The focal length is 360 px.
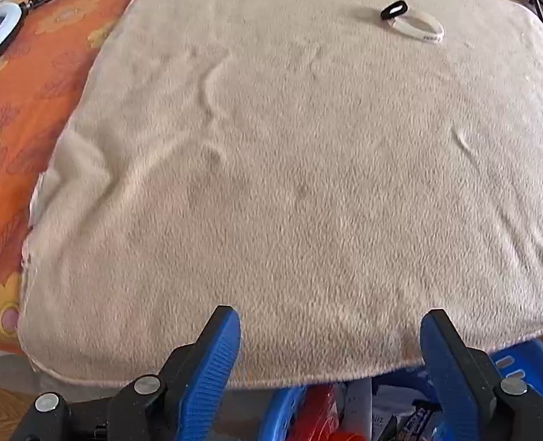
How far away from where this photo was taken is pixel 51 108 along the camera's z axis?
0.287 meters

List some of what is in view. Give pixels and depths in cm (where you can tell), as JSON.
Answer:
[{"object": "small black ring", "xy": [394, 8]}, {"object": "white wristband", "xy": [425, 29], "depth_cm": 35.0}, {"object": "beige blanket", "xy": [326, 158], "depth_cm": 23.8}]

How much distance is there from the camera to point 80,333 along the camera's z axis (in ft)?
0.590

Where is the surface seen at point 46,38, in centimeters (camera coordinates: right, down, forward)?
(-30.7, -23.4, 36.6)

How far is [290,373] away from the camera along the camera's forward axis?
179 mm

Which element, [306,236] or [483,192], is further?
[483,192]

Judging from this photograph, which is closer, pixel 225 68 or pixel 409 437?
pixel 225 68

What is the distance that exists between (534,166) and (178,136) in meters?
0.287

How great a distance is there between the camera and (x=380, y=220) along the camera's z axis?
0.218m

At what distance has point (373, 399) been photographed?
0.390 metres

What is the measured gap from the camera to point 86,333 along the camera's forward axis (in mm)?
180

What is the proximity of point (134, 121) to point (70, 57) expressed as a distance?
18.2 centimetres

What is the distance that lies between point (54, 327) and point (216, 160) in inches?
5.86

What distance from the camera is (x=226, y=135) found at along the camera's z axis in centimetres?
24.9

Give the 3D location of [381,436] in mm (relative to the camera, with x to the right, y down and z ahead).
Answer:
(117, 250, 349)

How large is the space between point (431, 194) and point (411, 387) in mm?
297

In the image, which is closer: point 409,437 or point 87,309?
point 87,309

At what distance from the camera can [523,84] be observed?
0.316 metres
